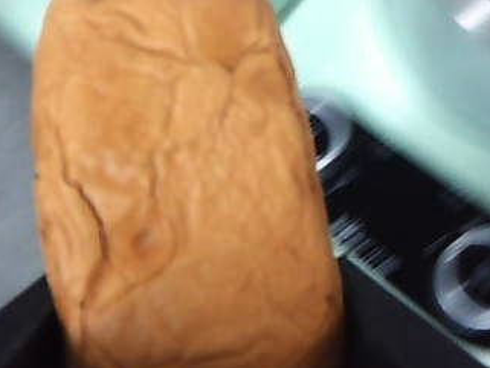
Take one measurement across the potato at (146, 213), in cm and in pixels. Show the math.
Real size ≈ 4.4 cm
Edge pixels: (41, 230), (321, 187)
Size in pixels = sqrt((321 - 41)^2 + (230 - 187)^2) = 283 px
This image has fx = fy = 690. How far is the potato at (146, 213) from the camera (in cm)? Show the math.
Depth = focal length * real size / size in pixels = 690 * 4.4 / 283 = 10.7 cm
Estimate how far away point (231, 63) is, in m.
0.11
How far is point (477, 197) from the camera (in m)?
0.27
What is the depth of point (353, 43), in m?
0.30
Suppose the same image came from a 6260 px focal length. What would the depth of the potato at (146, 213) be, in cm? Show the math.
Depth = focal length * real size / size in pixels = 6260 * 4.4 / 283 = 97.3 cm
